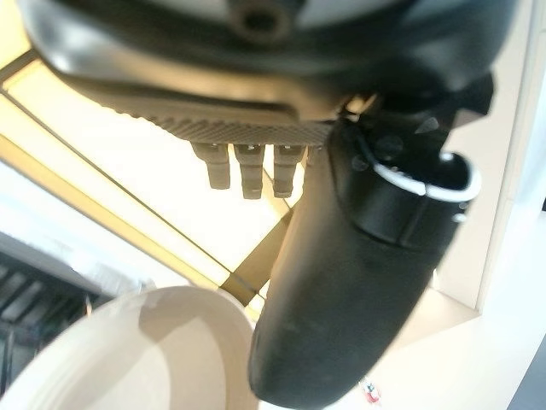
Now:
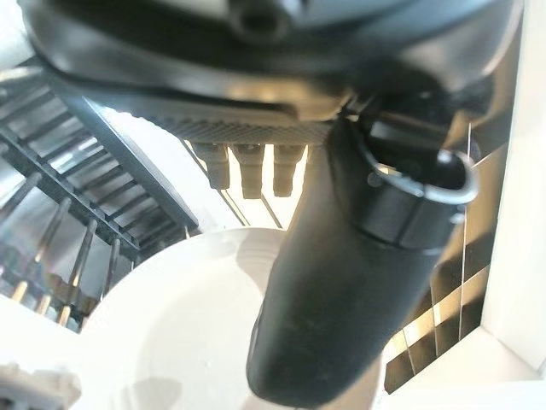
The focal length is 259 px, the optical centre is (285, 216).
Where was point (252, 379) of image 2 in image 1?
on the gripper
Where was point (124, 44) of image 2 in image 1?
on the gripper
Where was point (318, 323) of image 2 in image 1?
on the gripper
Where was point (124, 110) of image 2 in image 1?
on the gripper
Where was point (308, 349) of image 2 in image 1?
on the gripper
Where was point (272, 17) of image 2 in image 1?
on the gripper
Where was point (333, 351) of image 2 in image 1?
on the gripper
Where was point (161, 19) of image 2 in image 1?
on the gripper
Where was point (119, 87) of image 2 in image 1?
on the gripper
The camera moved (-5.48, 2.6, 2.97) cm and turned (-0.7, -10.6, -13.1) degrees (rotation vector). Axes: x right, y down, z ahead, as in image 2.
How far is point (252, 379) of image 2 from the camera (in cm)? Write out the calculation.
Match in image 1: it moves with the camera, so can't triangulate
Estimated depth: about 9.3 cm
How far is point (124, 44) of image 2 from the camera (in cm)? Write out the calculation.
Match in image 1: it moves with the camera, so can't triangulate
Estimated depth: about 4.5 cm
